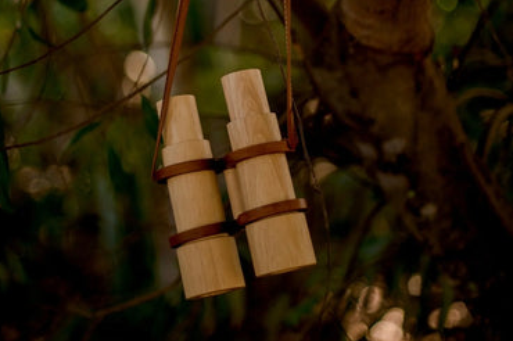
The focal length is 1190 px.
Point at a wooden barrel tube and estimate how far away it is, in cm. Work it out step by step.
Pixel: (196, 205)
Opposite edges: (175, 96), (214, 294)
Size in pixels = sqrt((214 - 175)**2 + (294 - 96)**2) = 202 px
Real size ~ 12.5 cm
Depth = focal length * real size / size in pixels = 1190 * 12.5 / 202 = 73.6 cm
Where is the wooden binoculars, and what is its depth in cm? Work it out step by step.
Pixel: (244, 191)
Opposite edges: (222, 78), (241, 286)
Size in pixels = sqrt((241 - 222)**2 + (286 - 78)**2) = 209 px
Real size ~ 12.9 cm
Depth = focal length * real size / size in pixels = 1190 * 12.9 / 209 = 73.4 cm
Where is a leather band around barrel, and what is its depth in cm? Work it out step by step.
Pixel: (271, 211)
Opposite edges: (236, 221), (305, 201)
Size in pixels = sqrt((305 - 236)**2 + (221 - 201)**2) = 72 px
Real size ~ 4.4 cm
Depth = focal length * real size / size in pixels = 1190 * 4.4 / 72 = 72.7 cm
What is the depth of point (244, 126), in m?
0.743
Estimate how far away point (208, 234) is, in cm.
72.6
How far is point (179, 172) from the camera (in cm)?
73.8
